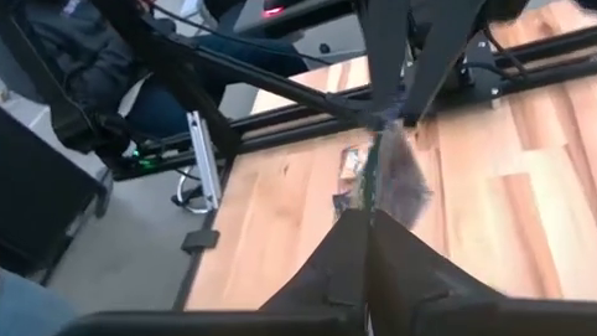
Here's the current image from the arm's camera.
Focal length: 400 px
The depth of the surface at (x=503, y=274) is 0.371 m.
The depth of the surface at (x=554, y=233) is 0.373 m.
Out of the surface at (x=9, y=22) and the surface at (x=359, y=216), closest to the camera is the surface at (x=359, y=216).
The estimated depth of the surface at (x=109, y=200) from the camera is 2.403 m.
